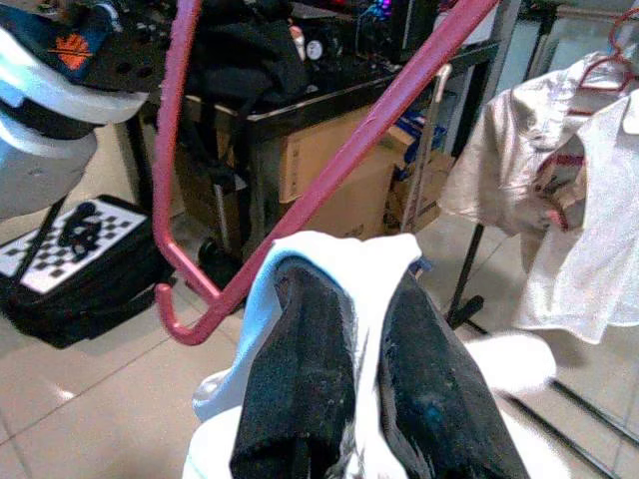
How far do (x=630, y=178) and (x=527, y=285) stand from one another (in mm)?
284

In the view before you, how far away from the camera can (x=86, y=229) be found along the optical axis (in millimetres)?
1255

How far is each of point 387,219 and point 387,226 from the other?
0.03 metres

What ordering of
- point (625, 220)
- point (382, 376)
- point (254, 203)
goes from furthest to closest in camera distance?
point (254, 203) → point (625, 220) → point (382, 376)

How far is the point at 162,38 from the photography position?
15.3cm

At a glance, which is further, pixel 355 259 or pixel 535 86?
pixel 535 86

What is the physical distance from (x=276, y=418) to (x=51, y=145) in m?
0.18

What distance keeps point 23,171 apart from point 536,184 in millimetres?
807

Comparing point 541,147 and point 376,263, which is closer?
point 376,263

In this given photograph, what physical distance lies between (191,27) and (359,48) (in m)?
1.21

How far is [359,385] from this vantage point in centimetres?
6.6

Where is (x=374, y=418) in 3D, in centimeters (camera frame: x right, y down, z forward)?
(0.9, 2.9, 6.4)

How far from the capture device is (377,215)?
4.458 feet

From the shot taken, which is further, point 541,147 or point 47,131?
point 541,147

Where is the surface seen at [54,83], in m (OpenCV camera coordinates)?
(-0.100, -0.057, 0.150)

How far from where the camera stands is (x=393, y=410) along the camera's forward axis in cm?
6.0

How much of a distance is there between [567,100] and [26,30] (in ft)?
2.77

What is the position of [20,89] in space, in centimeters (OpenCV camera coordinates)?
(-11.3, -5.5, 15.1)

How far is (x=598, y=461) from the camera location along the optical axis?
0.90m

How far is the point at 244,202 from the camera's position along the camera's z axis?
3.349 feet

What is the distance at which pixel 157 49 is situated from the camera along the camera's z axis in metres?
0.16

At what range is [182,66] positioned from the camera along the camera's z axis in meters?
0.15

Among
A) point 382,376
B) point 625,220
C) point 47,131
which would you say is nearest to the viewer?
point 382,376
